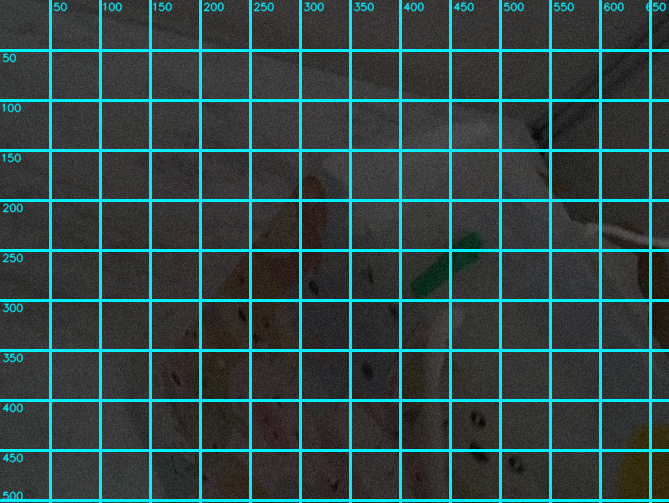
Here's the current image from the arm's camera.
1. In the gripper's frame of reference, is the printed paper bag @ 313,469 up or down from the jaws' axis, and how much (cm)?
Down 14.1 centimetres
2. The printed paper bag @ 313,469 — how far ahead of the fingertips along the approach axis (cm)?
12.3 centimetres
